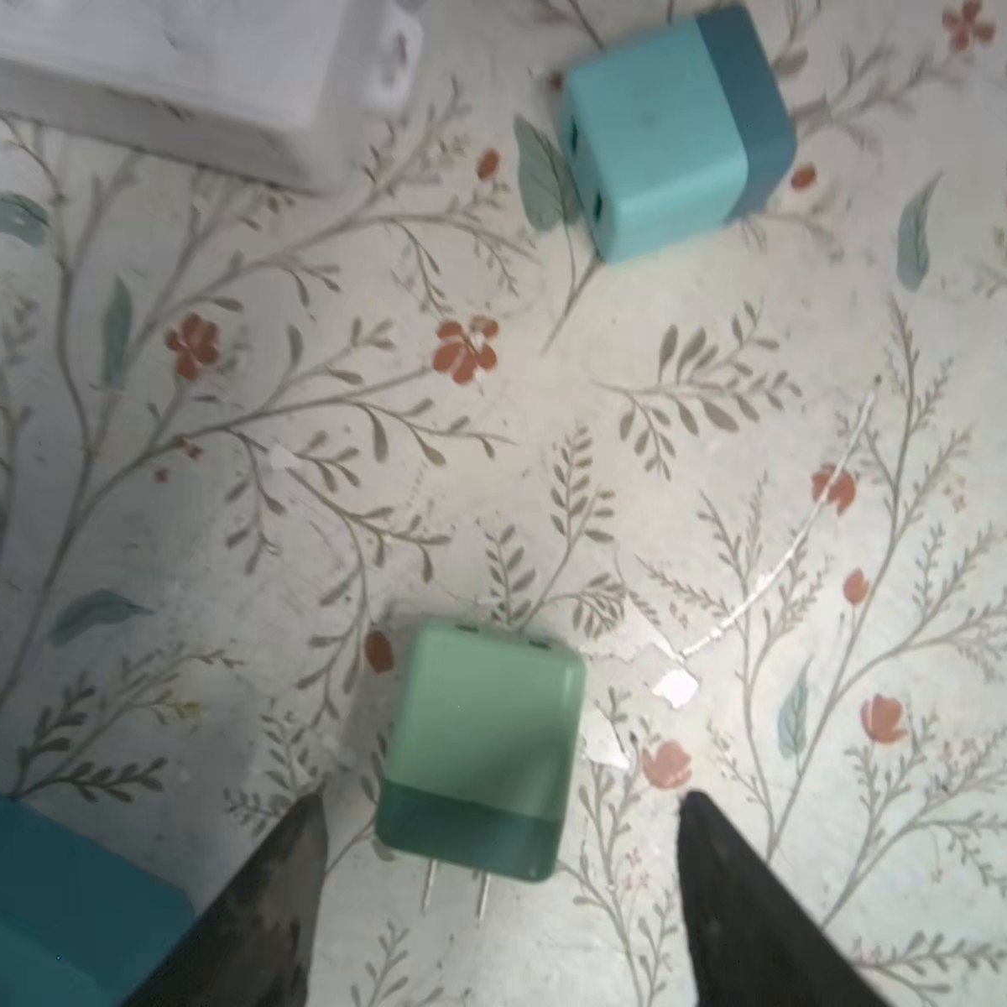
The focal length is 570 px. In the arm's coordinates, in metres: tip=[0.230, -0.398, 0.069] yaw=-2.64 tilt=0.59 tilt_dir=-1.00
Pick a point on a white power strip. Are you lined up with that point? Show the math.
White power strip: pixel (238, 86)
Going straight down, the gripper lands at: (500, 773)
Error right in the picture: about -0.059 m
Error up in the picture: about 0.144 m
Picture right, in the arm's axes = (cos(yaw), sin(yaw)) = (cos(-2.64), sin(-2.64)) = (-0.877, -0.481)
Picture up, in the arm's axes = (-sin(yaw), cos(yaw)) = (0.481, -0.877)
Move = error right * picture right + error up * picture up = -0.059 * (-0.877, -0.481) + 0.144 * (0.481, -0.877) = (0.121, -0.098) m
New position = tip + move = (0.230, -0.398) + (0.121, -0.098) = (0.351, -0.496) m
Length of the move = sqrt(0.121^2 + (-0.098)^2) = 0.156 m
Lined up (within 0.02 m)? 0.156 >= 0.02, so no
